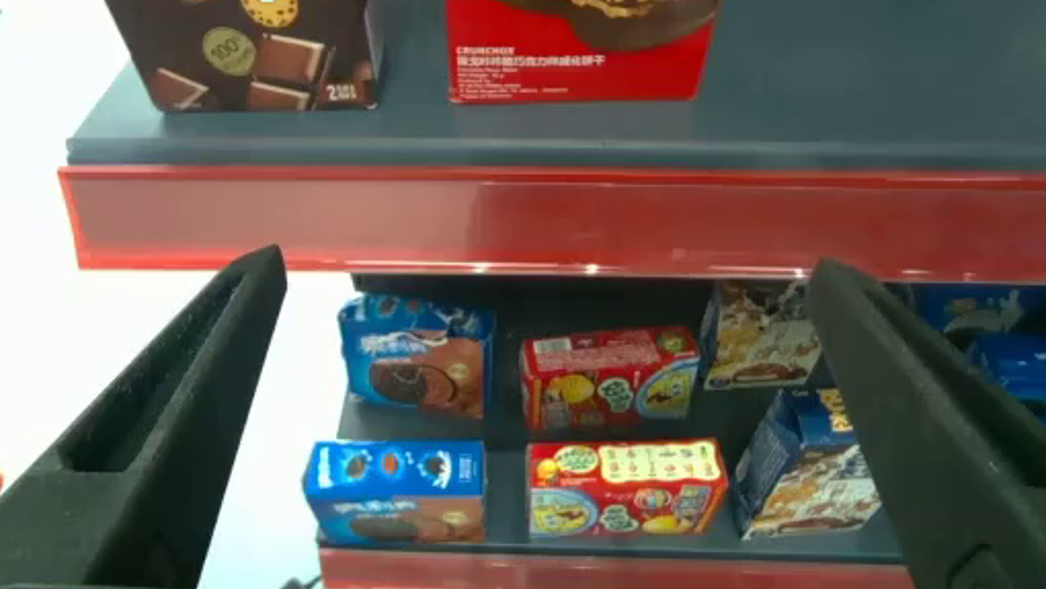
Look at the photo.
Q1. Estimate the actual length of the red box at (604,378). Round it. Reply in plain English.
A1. The maximum extent of the red box at (604,378) is roughly 6 in.

